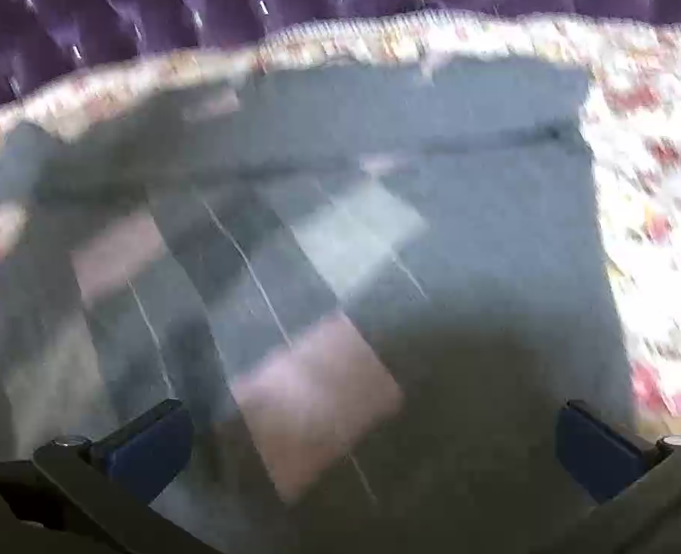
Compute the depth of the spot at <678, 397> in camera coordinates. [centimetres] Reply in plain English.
Seen from the camera, the spot at <678, 397> lies at a depth of 16.0 centimetres.
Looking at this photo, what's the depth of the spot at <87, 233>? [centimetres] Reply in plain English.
Along the camera's viewing axis, the spot at <87, 233> is 32.8 centimetres out.
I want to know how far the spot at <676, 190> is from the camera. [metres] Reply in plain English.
The range from the camera to the spot at <676, 190> is 0.276 metres.
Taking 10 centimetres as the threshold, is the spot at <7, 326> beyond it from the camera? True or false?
True
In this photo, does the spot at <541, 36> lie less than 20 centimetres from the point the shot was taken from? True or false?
False
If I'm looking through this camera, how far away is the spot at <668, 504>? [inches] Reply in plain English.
The distance between the lens and the spot at <668, 504> is 2.5 inches.
